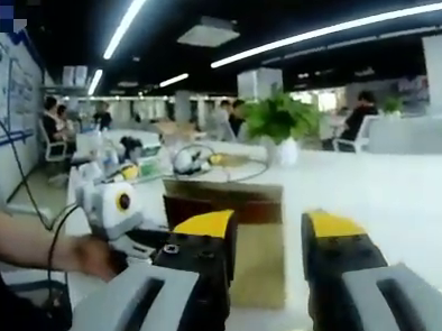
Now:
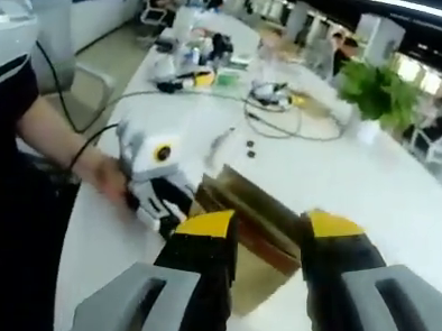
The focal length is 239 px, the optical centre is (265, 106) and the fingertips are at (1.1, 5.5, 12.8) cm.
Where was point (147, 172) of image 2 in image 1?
[119, 226]
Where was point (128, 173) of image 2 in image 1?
[103, 235]
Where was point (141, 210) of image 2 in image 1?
[130, 258]
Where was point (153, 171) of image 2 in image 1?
[123, 223]
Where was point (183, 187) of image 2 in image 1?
[156, 228]
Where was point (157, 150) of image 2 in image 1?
[118, 199]
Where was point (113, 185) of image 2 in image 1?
[96, 255]
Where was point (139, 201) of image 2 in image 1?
[125, 252]
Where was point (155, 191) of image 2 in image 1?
[134, 240]
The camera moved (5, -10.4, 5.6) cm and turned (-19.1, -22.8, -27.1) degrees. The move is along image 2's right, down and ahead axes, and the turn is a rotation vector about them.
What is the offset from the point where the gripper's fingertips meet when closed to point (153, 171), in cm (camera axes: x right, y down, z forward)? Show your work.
In image 1: (123, 223)
Lens distortion: significant, but it mostly cancels in the depth
Corrected for the turn = (123, 223) rotated by (19.1, 22.8, 27.1) degrees = (221, 86)
Disparity in y = 86 − 171 = -85 px
Pixels from centre = 86 − 106 = -20 px
Depth = (focal length × move down − pixels from centre × move ahead) / disparity = (239 × (-10.4) − (-20) × 5.6) / (-85) = (-2485.6 − (-112)) / (-85) = -2373.6 / (-85) = 27.9 cm
Right of the camera ≈ -14.7 cm
Down from the camera ≈ 8.6 cm
Offset = (right, down, depth) − fingertips = (-14.7, 8.6, 27.9) − (1.1, 5.5, 12.8) = (-15.8, 3.1, 15.1) cm
Between the fingers? no
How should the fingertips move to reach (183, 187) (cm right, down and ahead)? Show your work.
In image 1: (156, 228)
Lens distortion: significant, but it mostly cancels in the depth
Corrected for the turn = (156, 228) rotated by (19.1, 22.8, 27.1) degrees = (241, 103)
Disparity in y = 103 − 187 = -84 px
Pixels from centre = 103 − 106 = -3 px
Depth = (focal length × move down − pixels from centre × move ahead) / disparity = (239 × (-10.4) − (-3) × 5.6) / (-84) = (-2485.6 − (-16.8)) / (-84) = -2468.8 / (-84) = 29.4 cm
Right of the camera ≈ -11.1 cm
Down from the camera ≈ 11.0 cm
Offset = (right, down, depth) − fingertips = (-11.1, 11.0, 29.4) − (1.1, 5.5, 12.8) = (-12.2, 5.5, 16.6) cm
Between the fingers? no
